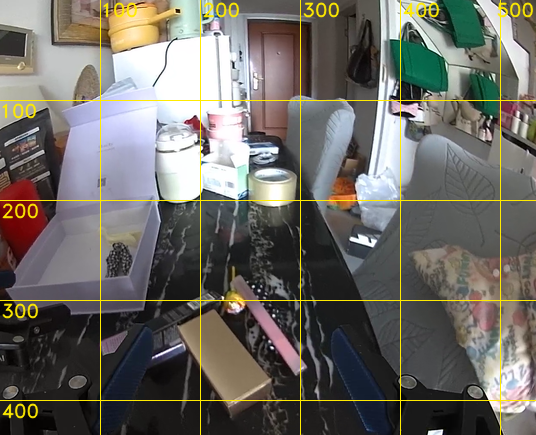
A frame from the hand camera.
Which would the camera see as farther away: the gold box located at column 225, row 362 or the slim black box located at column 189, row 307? slim black box
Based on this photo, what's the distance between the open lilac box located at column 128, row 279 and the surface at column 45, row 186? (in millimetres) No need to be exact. 360
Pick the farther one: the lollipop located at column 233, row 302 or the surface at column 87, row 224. surface at column 87, row 224
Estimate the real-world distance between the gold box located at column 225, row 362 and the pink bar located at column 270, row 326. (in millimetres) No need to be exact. 65
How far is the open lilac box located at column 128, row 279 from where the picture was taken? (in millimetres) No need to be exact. 266
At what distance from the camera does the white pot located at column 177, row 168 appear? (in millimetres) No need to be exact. 500
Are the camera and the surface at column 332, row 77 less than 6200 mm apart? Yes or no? Yes
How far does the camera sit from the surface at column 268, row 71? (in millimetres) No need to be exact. 3526
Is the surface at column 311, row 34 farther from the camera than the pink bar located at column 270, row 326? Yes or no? Yes
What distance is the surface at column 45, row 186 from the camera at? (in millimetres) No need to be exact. 400
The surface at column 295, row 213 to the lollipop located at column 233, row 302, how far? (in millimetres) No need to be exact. 274
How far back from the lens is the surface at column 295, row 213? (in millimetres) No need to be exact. 522
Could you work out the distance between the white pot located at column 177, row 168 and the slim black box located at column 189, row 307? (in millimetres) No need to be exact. 323
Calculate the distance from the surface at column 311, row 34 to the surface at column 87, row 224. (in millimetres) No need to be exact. 3960
